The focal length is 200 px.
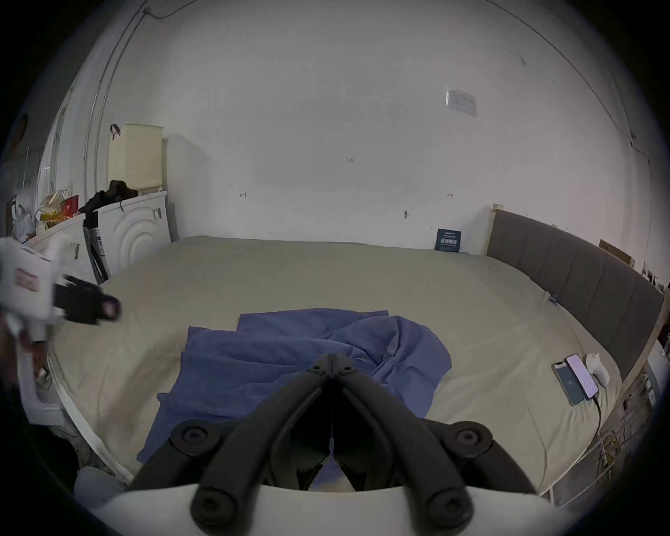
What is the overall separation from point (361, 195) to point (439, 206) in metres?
0.473

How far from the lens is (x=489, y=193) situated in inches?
37.69

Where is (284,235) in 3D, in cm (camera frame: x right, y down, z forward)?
(-30.6, -19.7, 115.9)

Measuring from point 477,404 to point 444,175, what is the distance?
1.131 meters

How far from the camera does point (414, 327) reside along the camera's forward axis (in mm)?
340

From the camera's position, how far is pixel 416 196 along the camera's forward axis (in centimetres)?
102.3

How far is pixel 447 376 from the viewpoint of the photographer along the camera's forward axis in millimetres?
305

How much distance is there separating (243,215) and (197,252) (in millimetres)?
392

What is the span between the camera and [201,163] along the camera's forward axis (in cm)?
99.3

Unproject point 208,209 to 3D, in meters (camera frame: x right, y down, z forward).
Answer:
(-0.849, -0.394, 1.116)

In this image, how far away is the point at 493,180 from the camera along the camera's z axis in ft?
3.017

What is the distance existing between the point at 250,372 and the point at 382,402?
0.299 meters

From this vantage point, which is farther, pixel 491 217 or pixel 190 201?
pixel 190 201

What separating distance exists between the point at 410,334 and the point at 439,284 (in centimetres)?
40.4

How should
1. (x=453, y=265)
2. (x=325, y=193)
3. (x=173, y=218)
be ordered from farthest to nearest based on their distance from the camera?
(x=173, y=218) → (x=325, y=193) → (x=453, y=265)

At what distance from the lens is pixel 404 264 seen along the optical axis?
820 mm

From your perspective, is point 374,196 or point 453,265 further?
point 374,196

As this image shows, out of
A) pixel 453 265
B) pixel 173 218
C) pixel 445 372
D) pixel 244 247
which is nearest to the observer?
pixel 445 372

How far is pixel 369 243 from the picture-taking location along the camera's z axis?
114.5 centimetres

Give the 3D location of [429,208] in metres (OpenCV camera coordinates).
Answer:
(0.552, -0.348, 1.044)

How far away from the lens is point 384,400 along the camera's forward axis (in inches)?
2.51

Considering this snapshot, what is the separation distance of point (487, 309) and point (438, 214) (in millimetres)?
735

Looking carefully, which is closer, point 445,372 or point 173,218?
point 445,372
